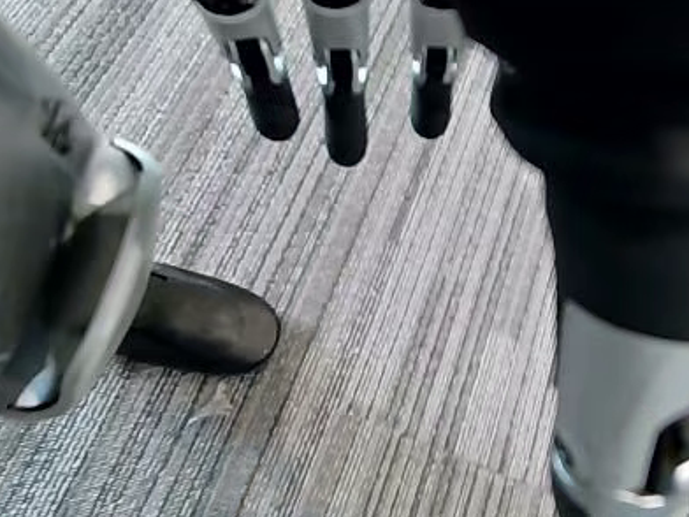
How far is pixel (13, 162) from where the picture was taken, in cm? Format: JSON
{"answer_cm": 7.2}
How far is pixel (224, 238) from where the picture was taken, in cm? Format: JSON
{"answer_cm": 42.8}
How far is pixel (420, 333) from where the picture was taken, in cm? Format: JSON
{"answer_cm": 44.1}
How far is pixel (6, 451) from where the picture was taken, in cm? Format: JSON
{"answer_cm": 37.1}
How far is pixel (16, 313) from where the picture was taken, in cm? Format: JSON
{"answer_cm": 7.6}
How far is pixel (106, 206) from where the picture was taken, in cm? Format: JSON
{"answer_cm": 8.6}
